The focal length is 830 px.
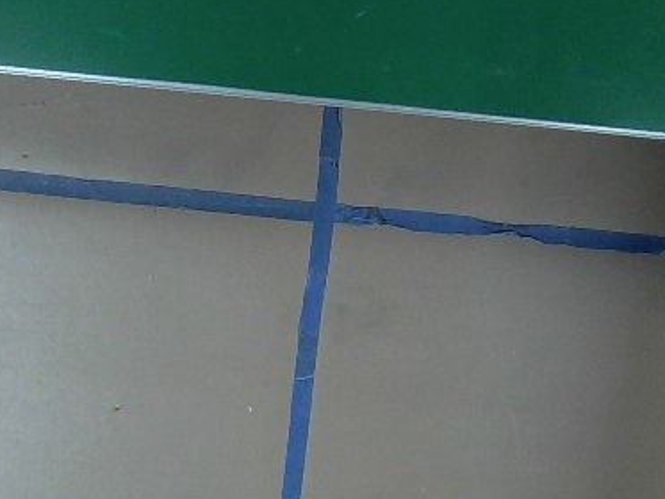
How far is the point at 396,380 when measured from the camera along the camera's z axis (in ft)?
1.40

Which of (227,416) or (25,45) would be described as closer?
(25,45)

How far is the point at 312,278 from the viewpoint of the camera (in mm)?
416

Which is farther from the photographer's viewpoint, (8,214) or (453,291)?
(453,291)

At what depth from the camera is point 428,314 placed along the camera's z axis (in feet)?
1.39

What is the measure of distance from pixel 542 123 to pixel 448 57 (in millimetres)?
47

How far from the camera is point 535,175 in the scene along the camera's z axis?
1.382 ft

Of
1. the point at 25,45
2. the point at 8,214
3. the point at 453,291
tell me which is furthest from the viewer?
the point at 453,291

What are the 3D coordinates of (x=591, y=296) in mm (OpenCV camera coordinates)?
(132, 25, 432)

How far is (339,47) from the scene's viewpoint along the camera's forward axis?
1.096 ft

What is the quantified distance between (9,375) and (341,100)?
0.22 metres

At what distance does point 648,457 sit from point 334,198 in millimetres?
218

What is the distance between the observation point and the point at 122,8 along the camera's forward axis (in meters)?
0.32

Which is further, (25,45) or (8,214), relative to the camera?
(8,214)

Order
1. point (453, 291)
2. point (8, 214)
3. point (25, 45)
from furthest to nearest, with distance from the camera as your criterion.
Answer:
point (453, 291) > point (8, 214) > point (25, 45)

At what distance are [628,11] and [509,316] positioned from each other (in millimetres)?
156

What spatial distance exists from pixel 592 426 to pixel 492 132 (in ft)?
0.54

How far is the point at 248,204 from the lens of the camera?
408mm

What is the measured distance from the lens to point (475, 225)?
42.1cm

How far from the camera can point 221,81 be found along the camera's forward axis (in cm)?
32.9

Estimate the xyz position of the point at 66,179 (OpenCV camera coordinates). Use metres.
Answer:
(-0.129, -0.034, 0.396)

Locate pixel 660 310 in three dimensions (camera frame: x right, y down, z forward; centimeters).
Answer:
(16.8, 3.2, 43.7)

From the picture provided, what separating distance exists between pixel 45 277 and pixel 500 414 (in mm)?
243
